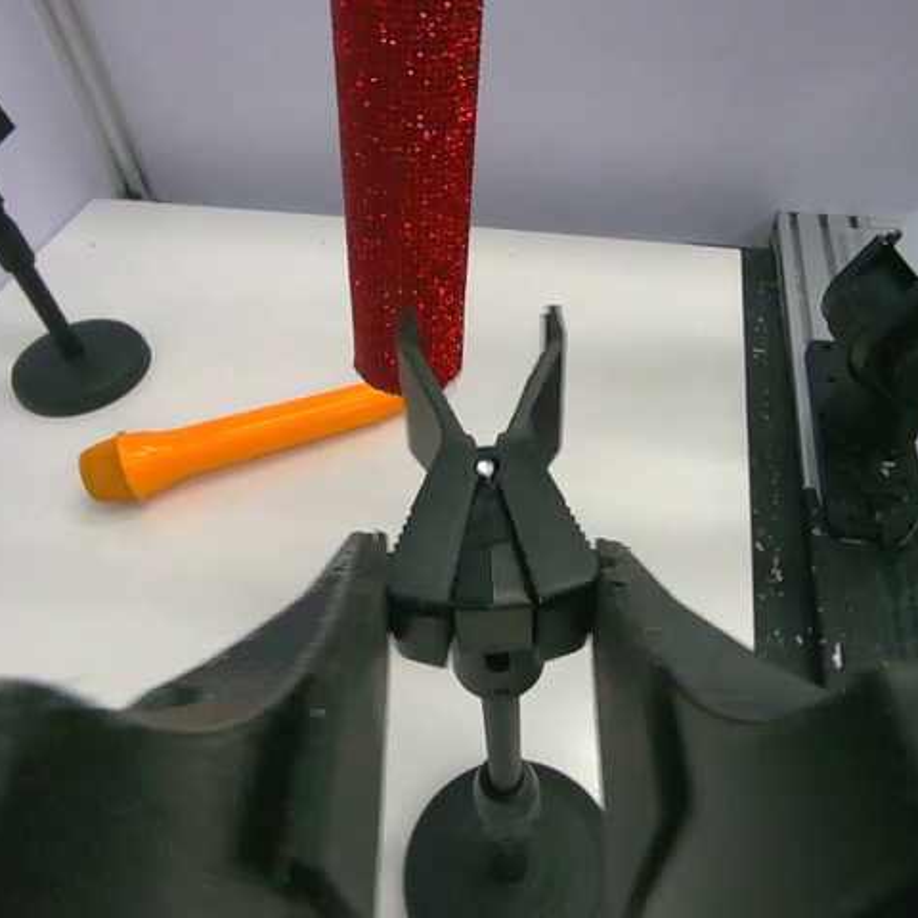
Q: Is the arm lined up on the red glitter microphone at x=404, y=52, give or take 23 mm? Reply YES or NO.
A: NO.
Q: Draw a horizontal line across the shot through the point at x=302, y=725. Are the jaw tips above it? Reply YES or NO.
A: YES.
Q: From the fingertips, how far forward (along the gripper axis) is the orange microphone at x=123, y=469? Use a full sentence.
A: Counting only the direction the gripper points, the orange microphone at x=123, y=469 is ahead of the jaw tips by 243 mm.
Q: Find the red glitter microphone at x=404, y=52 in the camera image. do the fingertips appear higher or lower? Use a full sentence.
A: The fingertips are lower in the camera image.
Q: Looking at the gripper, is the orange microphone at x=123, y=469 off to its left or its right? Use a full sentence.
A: Relative to the gripper, the orange microphone at x=123, y=469 is on the left.
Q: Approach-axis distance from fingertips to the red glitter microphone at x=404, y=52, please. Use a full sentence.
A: Along the gripper's pointing direction, the red glitter microphone at x=404, y=52 lies ahead of the fingertips by 114 mm.
